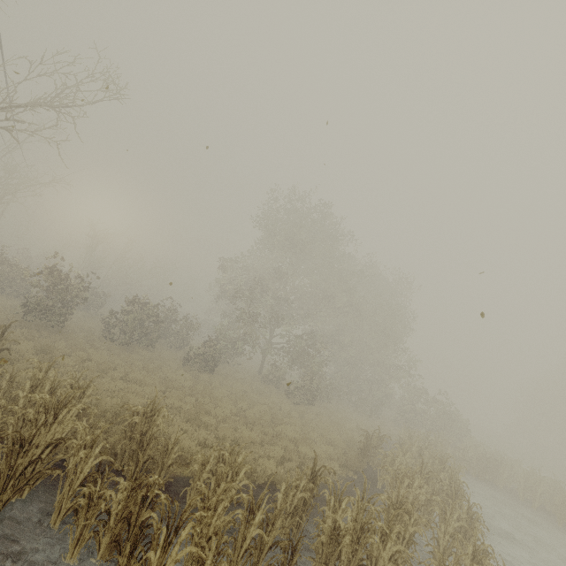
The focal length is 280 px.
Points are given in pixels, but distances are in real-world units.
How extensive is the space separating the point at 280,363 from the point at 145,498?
1985cm

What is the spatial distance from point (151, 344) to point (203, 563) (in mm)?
16732

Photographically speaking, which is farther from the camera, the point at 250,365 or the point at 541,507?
the point at 250,365

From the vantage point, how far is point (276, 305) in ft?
80.6

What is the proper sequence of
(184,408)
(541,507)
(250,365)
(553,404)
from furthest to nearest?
(553,404) → (250,365) → (541,507) → (184,408)

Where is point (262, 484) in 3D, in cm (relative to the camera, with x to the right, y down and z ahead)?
(-63, 613, 862)

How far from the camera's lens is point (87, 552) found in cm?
470

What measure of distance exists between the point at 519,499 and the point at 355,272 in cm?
1849

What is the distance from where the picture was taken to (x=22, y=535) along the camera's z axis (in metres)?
4.59

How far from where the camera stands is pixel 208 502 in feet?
16.1

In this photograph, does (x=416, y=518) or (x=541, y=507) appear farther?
(x=541, y=507)

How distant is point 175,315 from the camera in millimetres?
25344

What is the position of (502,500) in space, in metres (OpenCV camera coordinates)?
(12.62, 12.52, 16.25)

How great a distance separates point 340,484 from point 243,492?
181 inches

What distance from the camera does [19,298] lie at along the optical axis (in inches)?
816

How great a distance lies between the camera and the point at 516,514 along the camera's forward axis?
48.4 feet

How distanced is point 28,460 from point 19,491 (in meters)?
0.53

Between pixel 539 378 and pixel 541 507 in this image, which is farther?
pixel 539 378

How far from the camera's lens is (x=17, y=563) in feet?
13.7

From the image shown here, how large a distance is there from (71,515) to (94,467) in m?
1.07

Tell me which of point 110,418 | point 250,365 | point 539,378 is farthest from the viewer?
point 539,378

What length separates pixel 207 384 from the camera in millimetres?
16125
